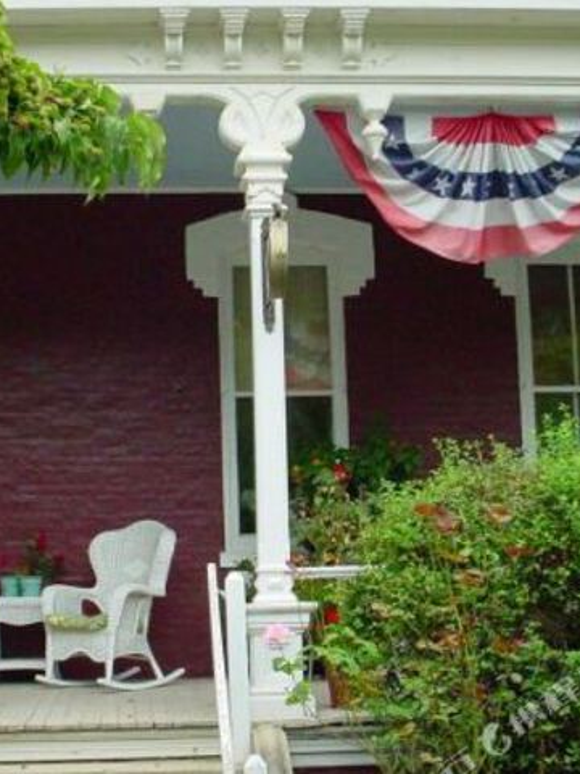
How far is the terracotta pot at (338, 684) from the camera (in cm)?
614.5
